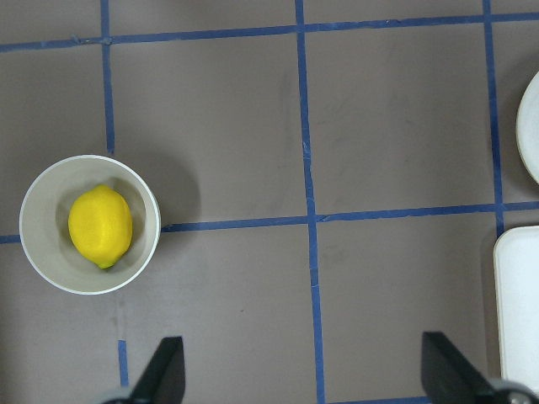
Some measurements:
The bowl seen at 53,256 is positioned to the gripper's left.
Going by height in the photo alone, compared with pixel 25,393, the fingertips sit higher.
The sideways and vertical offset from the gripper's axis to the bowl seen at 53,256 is 26.0 centimeters left and 3.5 centimeters down.
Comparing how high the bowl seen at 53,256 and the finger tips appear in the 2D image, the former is higher.
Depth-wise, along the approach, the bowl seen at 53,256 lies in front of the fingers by 28.0 centimeters.
